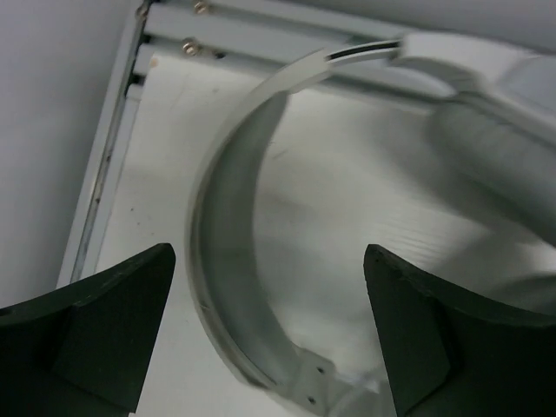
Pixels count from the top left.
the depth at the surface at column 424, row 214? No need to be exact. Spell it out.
Twenty centimetres.
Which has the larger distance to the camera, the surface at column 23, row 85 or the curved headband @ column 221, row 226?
The surface at column 23, row 85.
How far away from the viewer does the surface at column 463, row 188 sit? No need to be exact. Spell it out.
Twenty centimetres.
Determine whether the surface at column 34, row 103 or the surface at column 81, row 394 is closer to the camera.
The surface at column 81, row 394.
